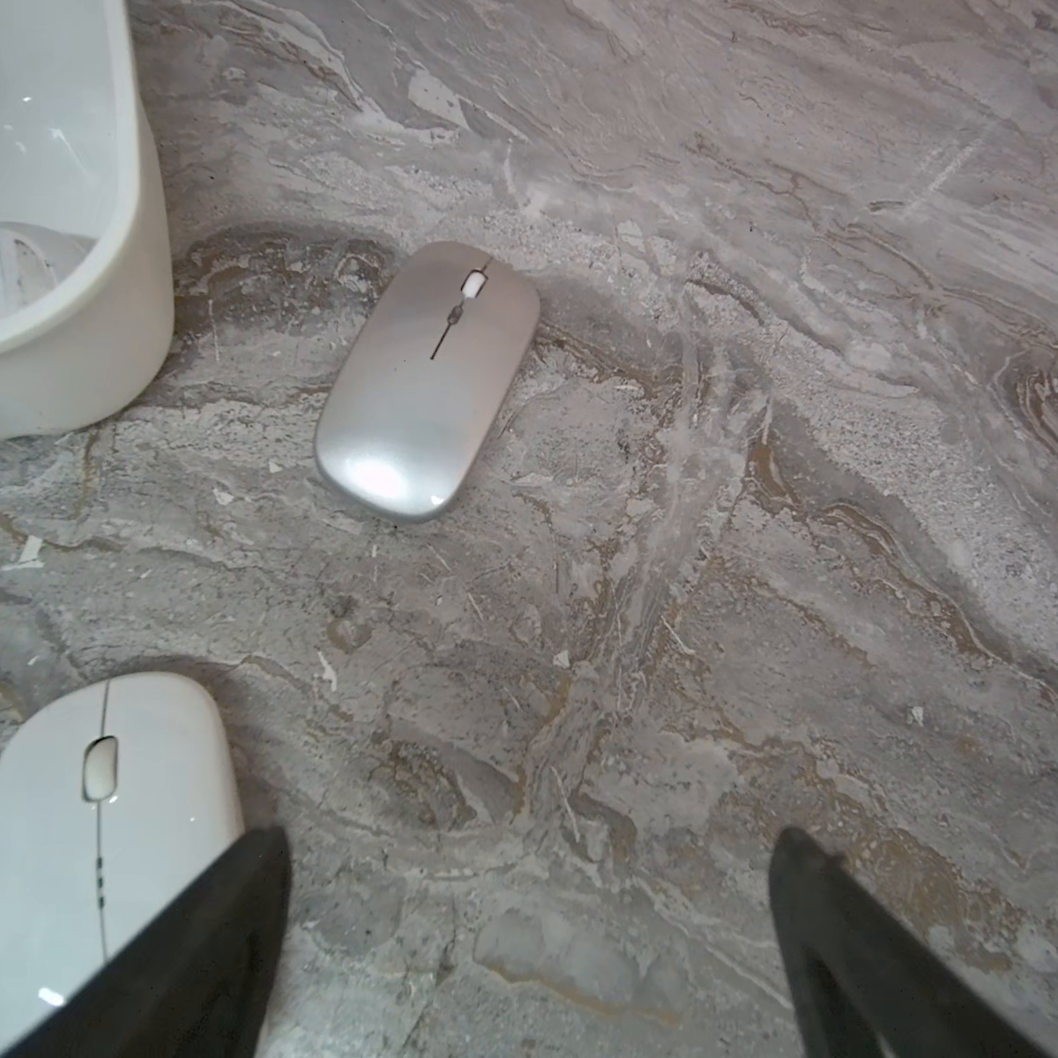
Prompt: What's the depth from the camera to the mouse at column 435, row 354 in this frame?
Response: I'd estimate 21.4 centimetres.

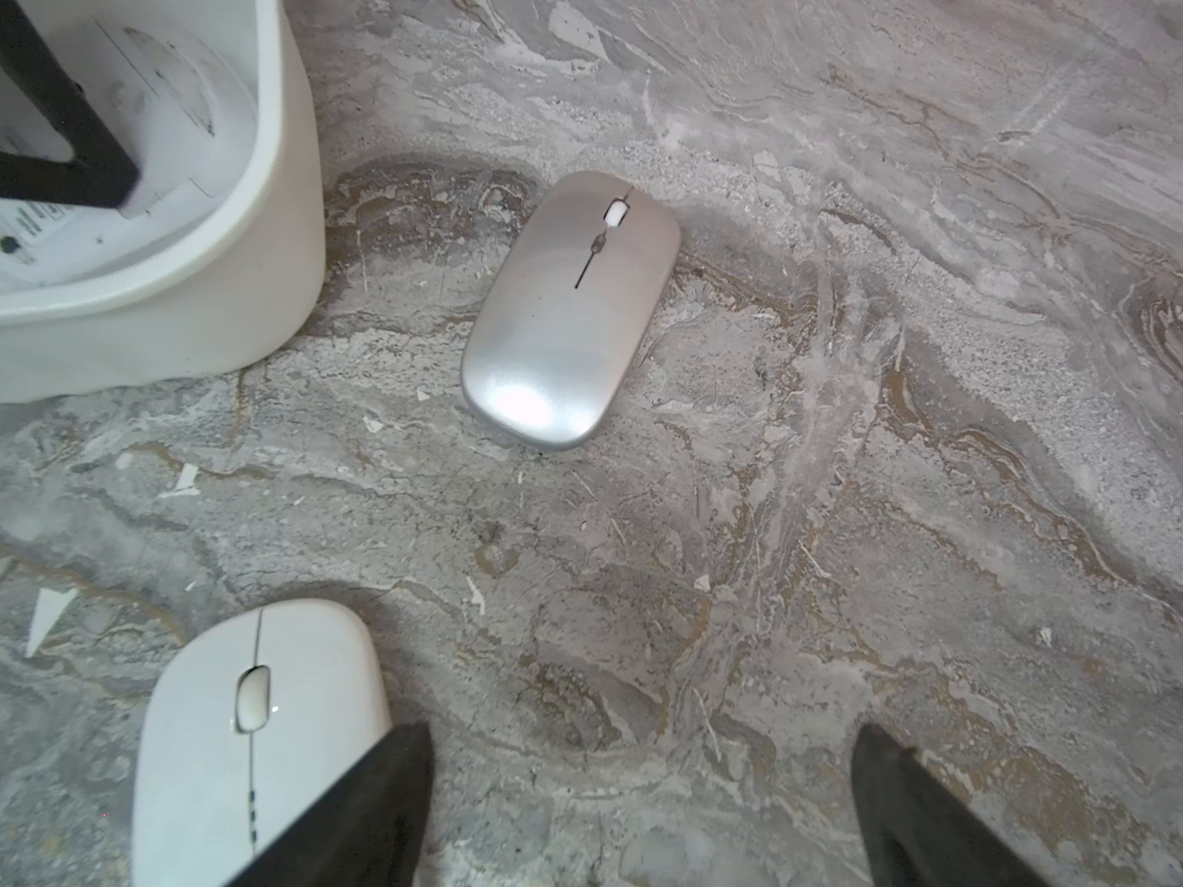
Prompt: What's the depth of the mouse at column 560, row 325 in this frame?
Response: I'd estimate 18.5 centimetres.

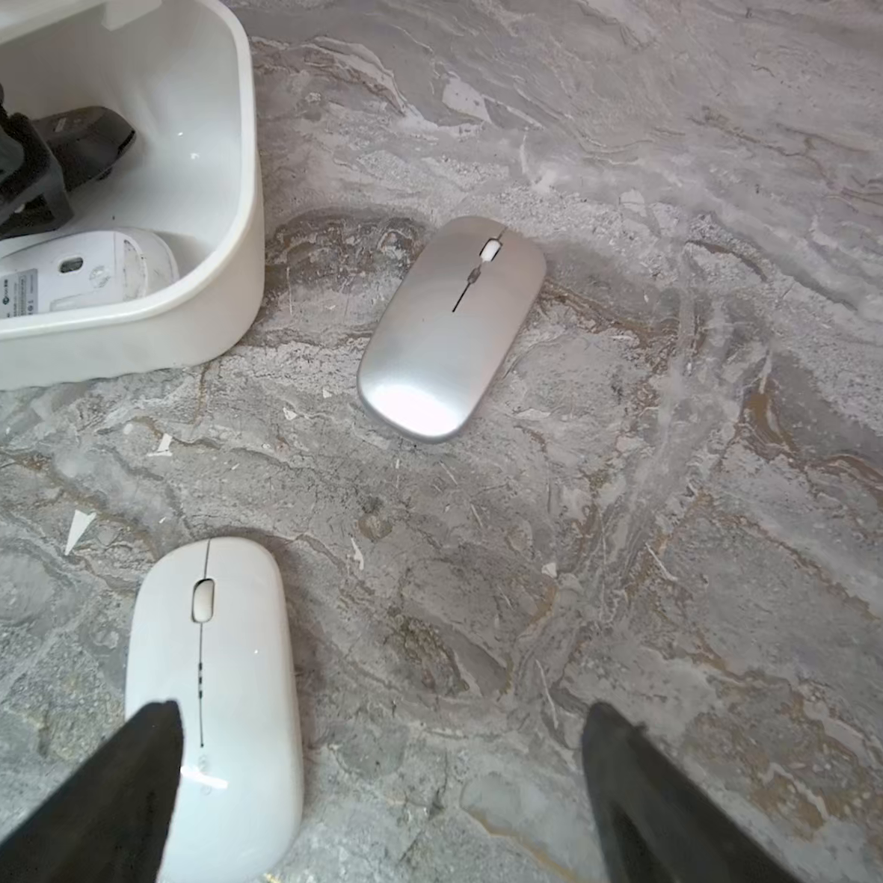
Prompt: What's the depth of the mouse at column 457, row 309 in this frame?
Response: I'd estimate 22.2 centimetres.

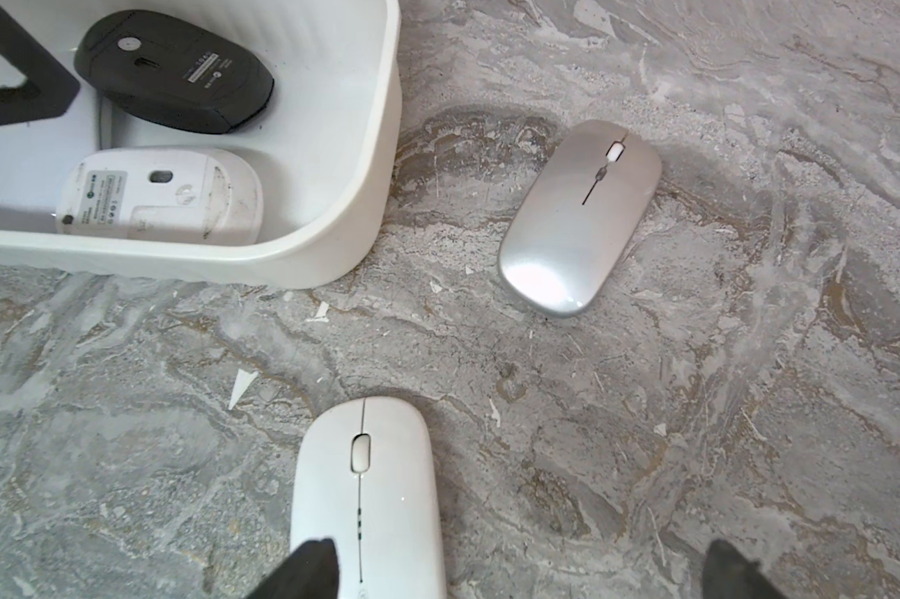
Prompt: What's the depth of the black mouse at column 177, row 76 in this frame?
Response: I'd estimate 25.1 centimetres.

